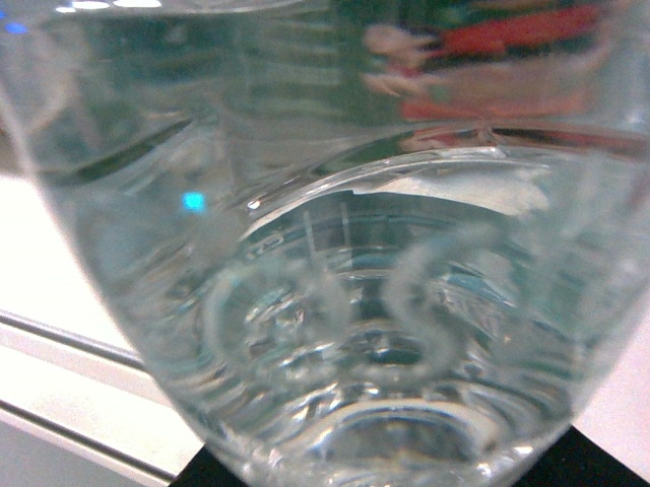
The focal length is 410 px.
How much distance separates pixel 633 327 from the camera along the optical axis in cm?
19.1

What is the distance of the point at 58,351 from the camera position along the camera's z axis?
24.7 cm

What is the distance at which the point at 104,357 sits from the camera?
0.23m

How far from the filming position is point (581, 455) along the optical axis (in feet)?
0.21

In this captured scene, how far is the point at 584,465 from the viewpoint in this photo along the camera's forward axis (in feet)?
0.20

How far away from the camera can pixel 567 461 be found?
62mm

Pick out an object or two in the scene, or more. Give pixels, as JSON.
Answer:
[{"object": "water", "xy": [335, 303]}]
